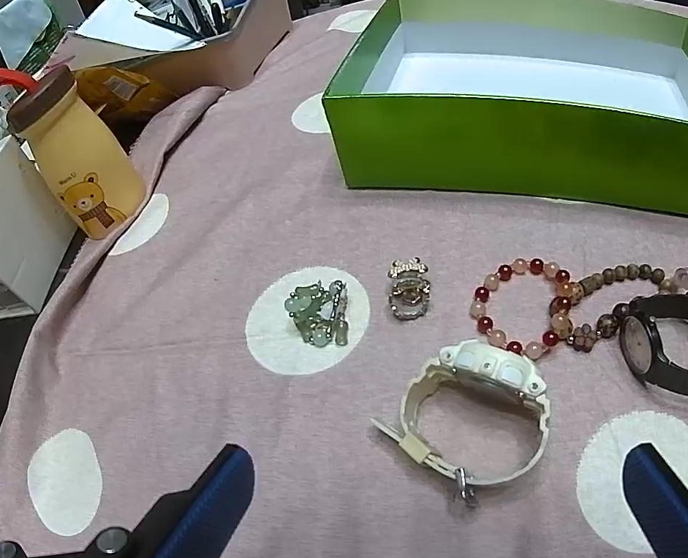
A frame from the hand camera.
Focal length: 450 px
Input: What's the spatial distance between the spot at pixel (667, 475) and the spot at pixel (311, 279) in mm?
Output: 216 mm
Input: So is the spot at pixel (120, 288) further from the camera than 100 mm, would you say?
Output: yes
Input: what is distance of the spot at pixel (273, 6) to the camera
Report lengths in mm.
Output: 464 mm
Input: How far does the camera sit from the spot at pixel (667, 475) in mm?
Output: 74 mm
